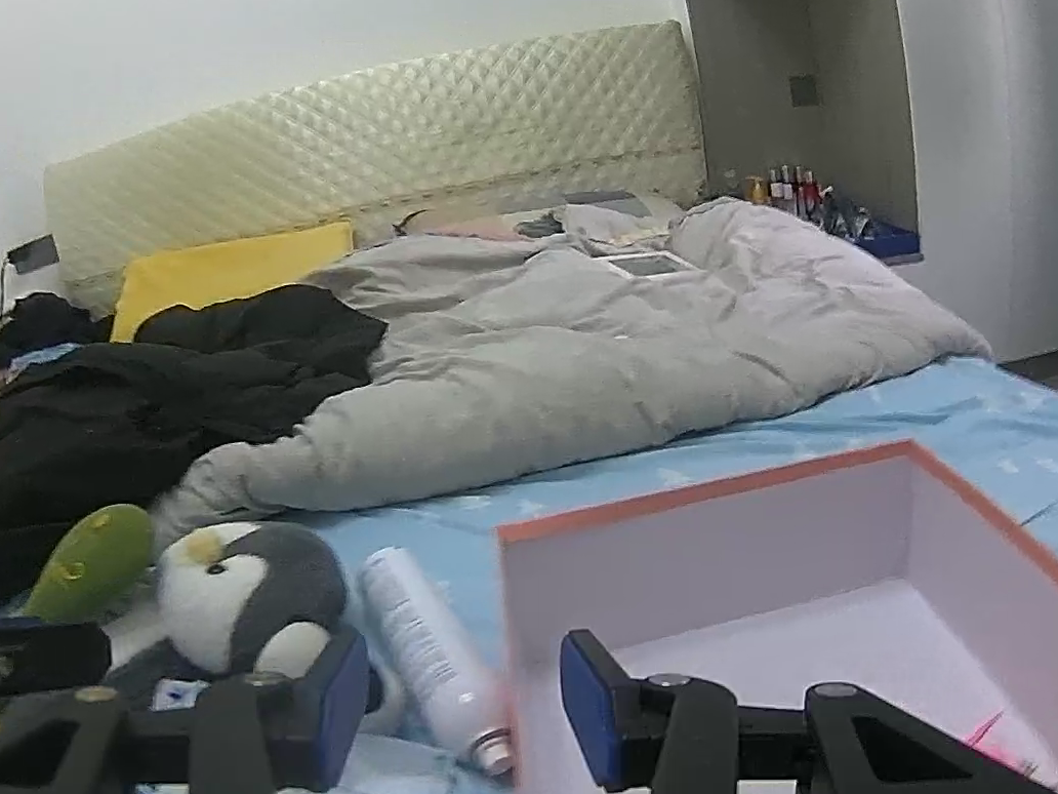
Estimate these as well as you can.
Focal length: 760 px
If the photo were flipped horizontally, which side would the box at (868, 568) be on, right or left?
left
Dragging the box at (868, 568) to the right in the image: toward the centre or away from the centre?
away from the centre
